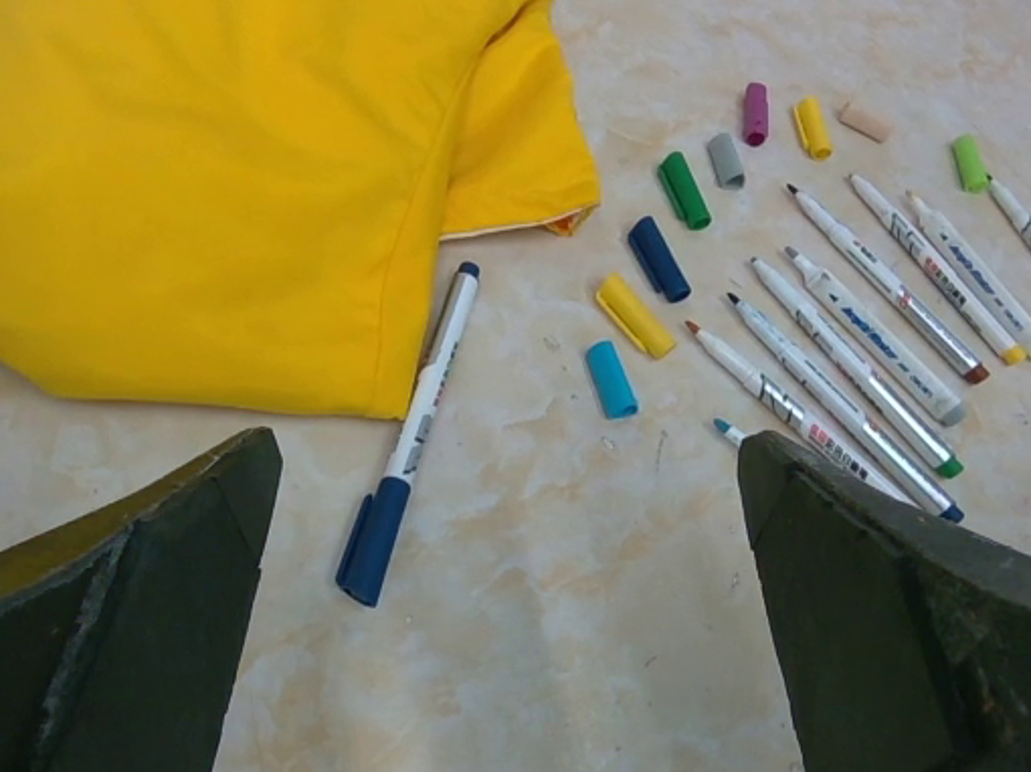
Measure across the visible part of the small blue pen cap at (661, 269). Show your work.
Real span ~ 4.1 cm
Edges: (637, 223), (678, 300)
Span in the image = sqrt((678 - 637)**2 + (300 - 223)**2) = 87 px
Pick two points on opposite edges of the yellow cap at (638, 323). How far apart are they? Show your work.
Real span ~ 4.0 cm
Edges: (603, 284), (666, 354)
Span in the image = sqrt((666 - 603)**2 + (354 - 284)**2) = 94 px
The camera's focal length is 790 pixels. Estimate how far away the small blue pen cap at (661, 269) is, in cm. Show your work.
Depth = focal length * real span / span in the image = 790 * 4.1 / 87 = 37.2 cm
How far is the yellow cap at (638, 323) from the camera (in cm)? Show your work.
Depth = focal length * real span / span in the image = 790 * 4.0 / 94 = 33.6 cm
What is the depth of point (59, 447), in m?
0.248
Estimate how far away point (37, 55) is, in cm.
24.8
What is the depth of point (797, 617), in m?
0.119
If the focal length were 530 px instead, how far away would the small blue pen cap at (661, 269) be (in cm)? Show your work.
Depth = focal length * real span / span in the image = 530 * 4.1 / 87 = 25.0 cm
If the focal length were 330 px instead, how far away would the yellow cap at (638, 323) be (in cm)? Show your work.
Depth = focal length * real span / span in the image = 330 * 4.0 / 94 = 14.0 cm
